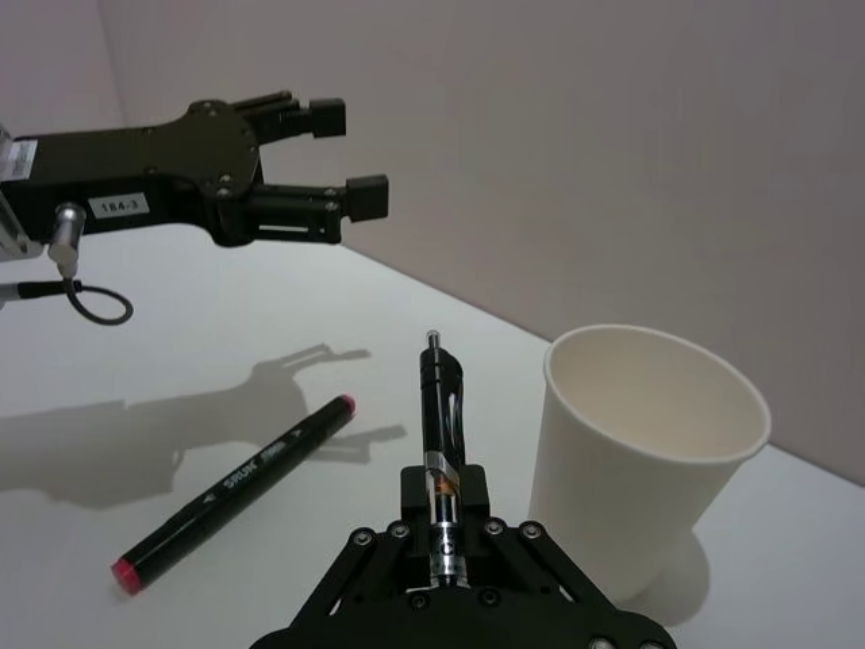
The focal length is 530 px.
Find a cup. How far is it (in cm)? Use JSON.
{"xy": [649, 467], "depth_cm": 18.4}
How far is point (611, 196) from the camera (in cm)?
37.8
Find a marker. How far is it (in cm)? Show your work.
Position in the image: (231, 494)
Opposite edges: (117, 585), (352, 400)
Apparent size = sqrt((352 - 117)^2 + (585 - 400)^2) = 299 px
True size: about 15.5 cm
Depth = focal length * true size / apparent size = 530 * 15.5 / 299 = 27.5 cm
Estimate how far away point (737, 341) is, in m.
0.36
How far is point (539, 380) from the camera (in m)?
0.41
